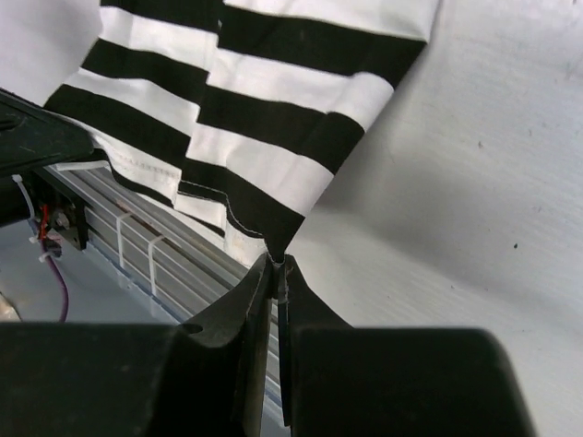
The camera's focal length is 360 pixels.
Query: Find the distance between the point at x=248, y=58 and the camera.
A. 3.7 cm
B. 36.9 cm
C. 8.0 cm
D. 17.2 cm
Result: D
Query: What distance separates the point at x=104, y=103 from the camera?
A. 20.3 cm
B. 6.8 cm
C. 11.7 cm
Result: A
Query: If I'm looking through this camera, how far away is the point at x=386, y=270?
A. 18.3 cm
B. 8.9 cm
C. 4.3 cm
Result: A
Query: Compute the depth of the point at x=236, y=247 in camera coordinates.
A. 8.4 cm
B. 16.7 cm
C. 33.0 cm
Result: B
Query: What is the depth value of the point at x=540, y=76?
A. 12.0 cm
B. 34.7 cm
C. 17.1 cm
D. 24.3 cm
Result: A
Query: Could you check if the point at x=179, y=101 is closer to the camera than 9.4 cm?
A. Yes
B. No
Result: B
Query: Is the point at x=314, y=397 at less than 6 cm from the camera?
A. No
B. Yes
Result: B
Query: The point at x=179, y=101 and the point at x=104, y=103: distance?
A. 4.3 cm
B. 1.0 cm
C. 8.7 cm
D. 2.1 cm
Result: A
